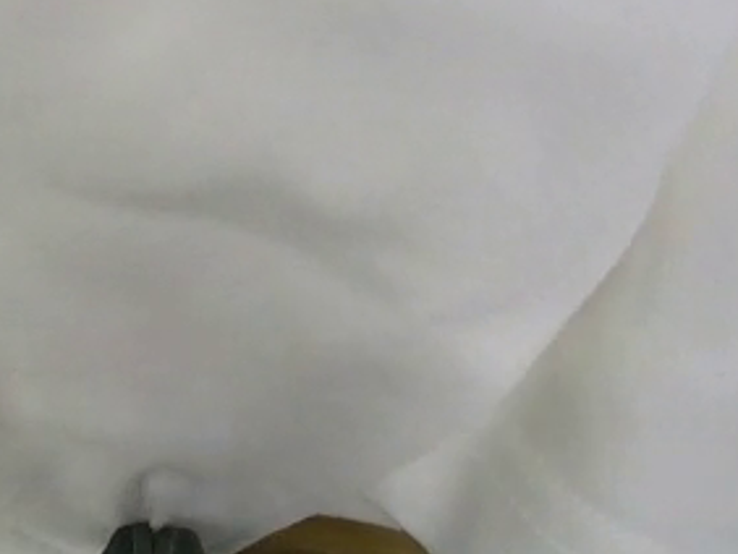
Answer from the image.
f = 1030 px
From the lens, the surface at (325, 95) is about 131 mm away.
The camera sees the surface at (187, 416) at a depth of 136 mm.
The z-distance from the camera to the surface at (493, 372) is 140 mm.
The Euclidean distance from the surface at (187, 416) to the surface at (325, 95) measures 45 mm.
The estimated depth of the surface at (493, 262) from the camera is 136 mm.
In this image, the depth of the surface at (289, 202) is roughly 133 mm.
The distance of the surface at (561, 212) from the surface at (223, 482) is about 56 mm.
